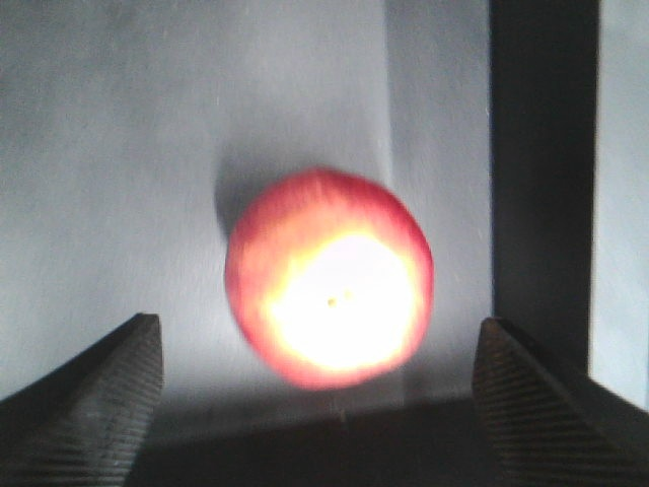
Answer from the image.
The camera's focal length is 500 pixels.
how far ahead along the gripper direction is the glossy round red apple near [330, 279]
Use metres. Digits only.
0.041

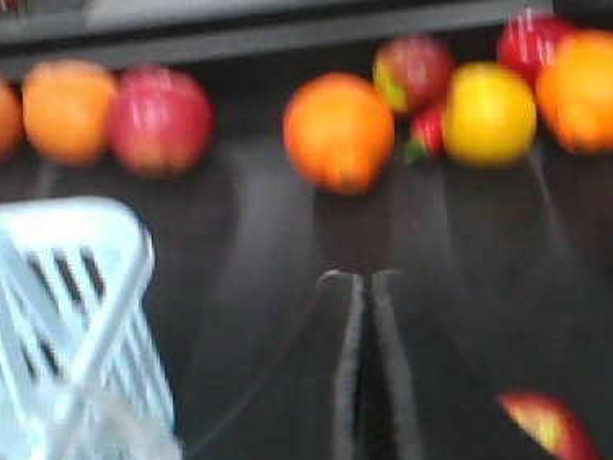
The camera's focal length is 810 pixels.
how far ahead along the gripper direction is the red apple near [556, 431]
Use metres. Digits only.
0.190

